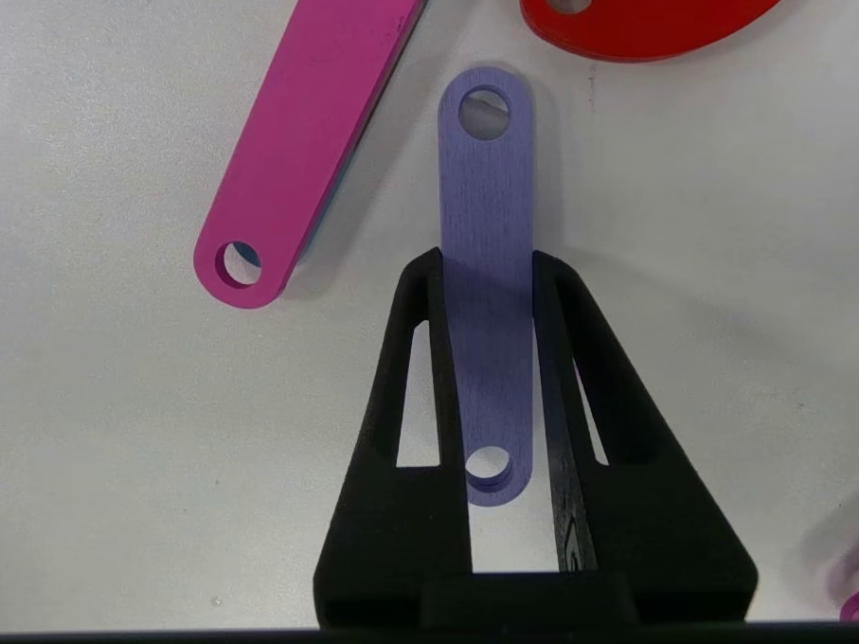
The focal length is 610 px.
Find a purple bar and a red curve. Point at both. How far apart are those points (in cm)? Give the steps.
Purple bar: at (487, 246), depth ≈ 11.5 cm
Red curve: at (659, 8), depth ≈ 10.9 cm
Offset in the image plane ≈ 5.2 cm
Depth offset = 11.5 - 10.9 = 0.6 cm
Straight-line distance = sqrt(offset in the image plane^2 + depth offset^2) = sqrt(5.2^2 + 0.6^2) = 5.2 cm
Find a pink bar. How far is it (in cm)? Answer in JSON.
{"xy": [319, 123], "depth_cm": 11.6}
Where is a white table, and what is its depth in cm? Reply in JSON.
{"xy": [36, 436], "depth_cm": 15.1}
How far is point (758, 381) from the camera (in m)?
0.131
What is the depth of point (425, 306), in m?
0.115
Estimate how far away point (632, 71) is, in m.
0.119
